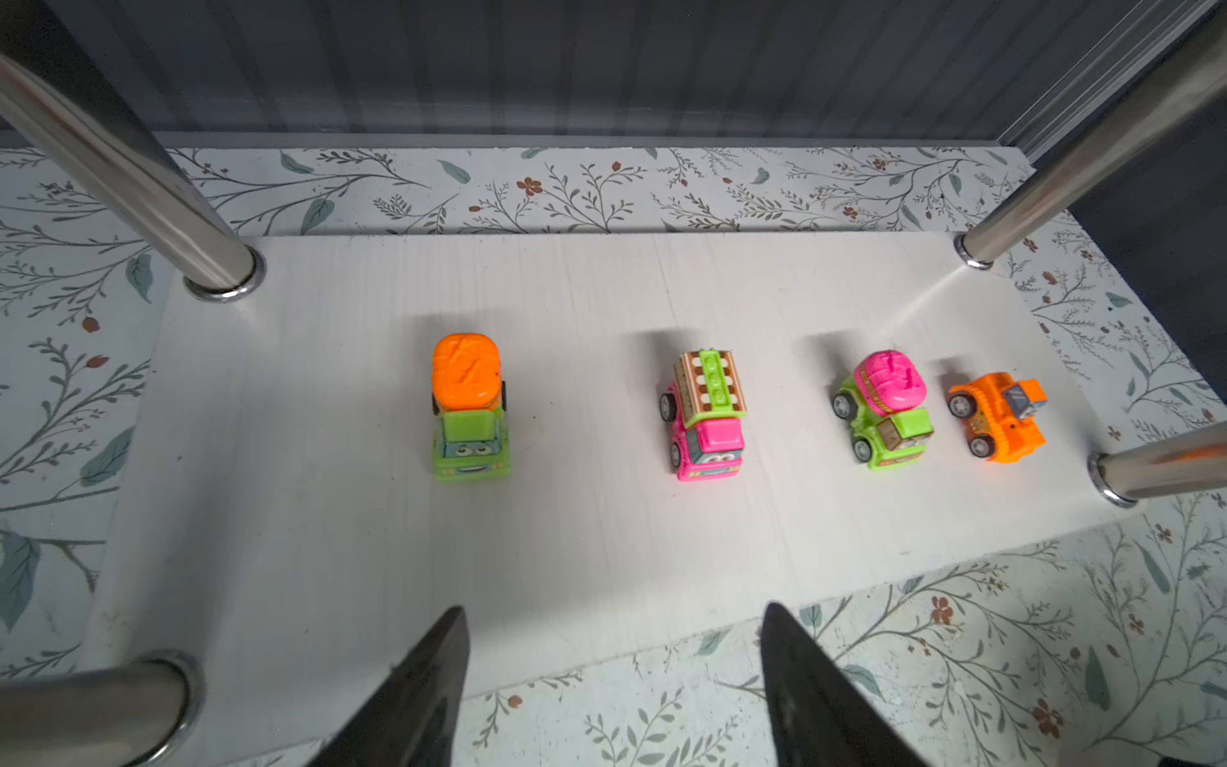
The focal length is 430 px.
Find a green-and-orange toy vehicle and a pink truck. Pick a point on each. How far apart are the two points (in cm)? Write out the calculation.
Green-and-orange toy vehicle: at (466, 379), depth ≈ 16.1 cm
Pink truck: at (700, 403), depth ≈ 18.1 cm
Difference in the image plane ≈ 9.2 cm
Depth difference = 18.1 - 16.1 = 2.0 cm
Distance = √(difference in the image plane² + depth difference²) = √(9.2² + 2.0²) = 9.4 cm
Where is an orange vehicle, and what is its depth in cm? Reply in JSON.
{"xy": [999, 403], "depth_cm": 23.0}
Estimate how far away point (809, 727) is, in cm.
7.2
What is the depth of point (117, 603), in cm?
14.4
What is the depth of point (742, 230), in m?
0.371
